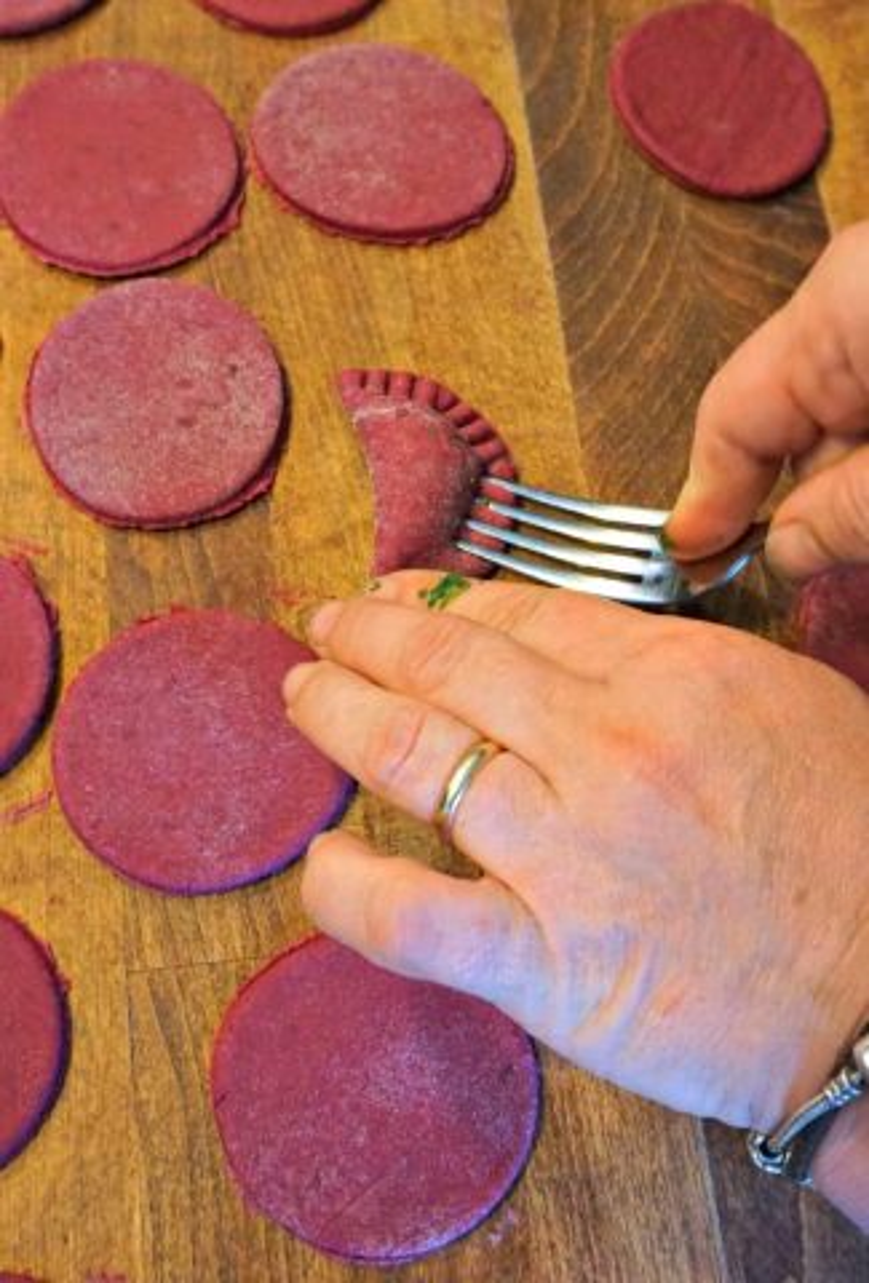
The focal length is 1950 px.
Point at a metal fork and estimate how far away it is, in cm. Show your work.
Pixel: (602, 549)
Opposite edges: (466, 525), (739, 573)
Size in pixels = sqrt((739 - 466)^2 + (573 - 525)^2) = 277 px
Actual size ≈ 6.9 cm
Distance = focal length * actual size / size in pixels = 1950 * 6.9 / 277 = 48.6 cm
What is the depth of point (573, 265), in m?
0.54
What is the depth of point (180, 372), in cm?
50.4
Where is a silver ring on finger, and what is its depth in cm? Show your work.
Pixel: (463, 784)
Opposite edges: (439, 829), (485, 741)
Size in pixels = sqrt((485 - 439)^2 + (829 - 741)^2) = 99 px
Actual size ≈ 2.0 cm
Distance = focal length * actual size / size in pixels = 1950 * 2.0 / 99 = 39.4 cm
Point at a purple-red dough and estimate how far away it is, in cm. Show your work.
Pixel: (370, 1105)
Opposite edges: (223, 1025), (512, 1182)
Size in pixels = sqrt((512 - 223)^2 + (1182 - 1025)^2) = 329 px
Actual size ≈ 7.4 cm
Distance = focal length * actual size / size in pixels = 1950 * 7.4 / 329 = 43.9 cm
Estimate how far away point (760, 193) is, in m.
0.55
